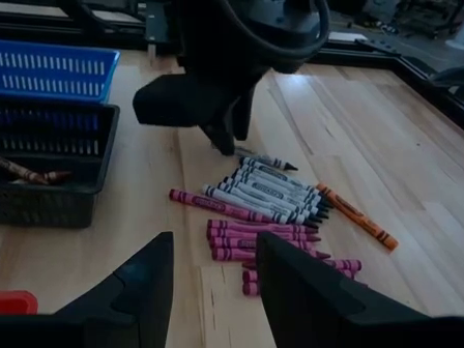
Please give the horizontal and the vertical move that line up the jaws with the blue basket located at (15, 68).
left: 7.8 inches / up: 1.9 inches
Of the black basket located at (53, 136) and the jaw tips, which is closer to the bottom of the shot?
the jaw tips
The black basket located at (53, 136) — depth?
about 11.9 inches
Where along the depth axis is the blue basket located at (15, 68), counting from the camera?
about 14.7 inches
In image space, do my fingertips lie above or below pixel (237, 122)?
below
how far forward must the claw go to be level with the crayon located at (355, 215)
about 6.7 inches
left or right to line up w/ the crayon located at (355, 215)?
right
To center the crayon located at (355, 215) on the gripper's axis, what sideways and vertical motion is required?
right: 5.5 inches / down: 2.8 inches
